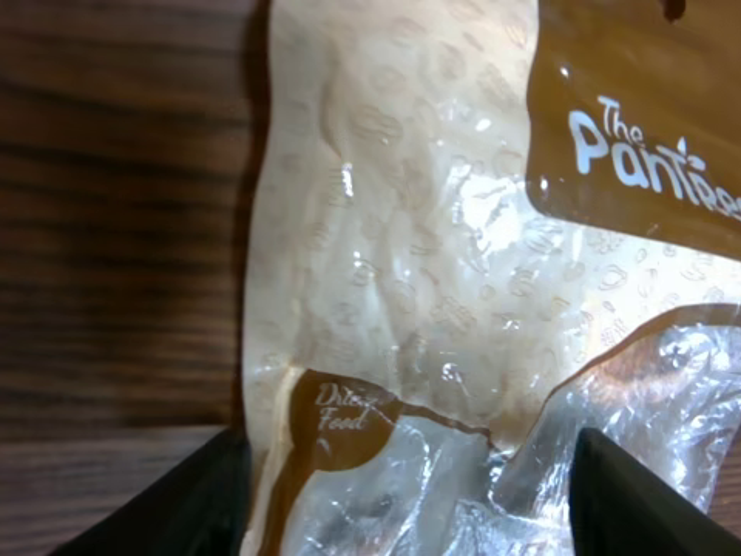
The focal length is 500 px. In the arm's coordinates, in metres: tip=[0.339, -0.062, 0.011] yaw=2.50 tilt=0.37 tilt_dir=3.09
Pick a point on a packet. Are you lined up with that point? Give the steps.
Packet: pixel (554, 218)
Where the gripper would land: (397, 454)
Gap right in the image ≈ 0.027 m
Gap up in the image ≈ 0.045 m
Image right, in the arm's axes = (cos(yaw), sin(yaw)) = (cos(2.50), sin(2.50)) = (-0.801, 0.598)
Image up, in the arm's axes = (-sin(yaw), cos(yaw)) = (-0.598, -0.801)
Move = gap right × image right + gap up × image up = 0.027 × (-0.801, 0.598) + 0.045 × (-0.598, -0.801) = (-0.049, -0.020) m
Target = tip + move = (0.339, -0.062) + (-0.049, -0.020) = (0.290, -0.082) m
Distance to move = √((-0.049)² + (-0.020)²) = 0.053 m
Lined up (within 0.02 m)? 0.053 ≥ 0.02, so no
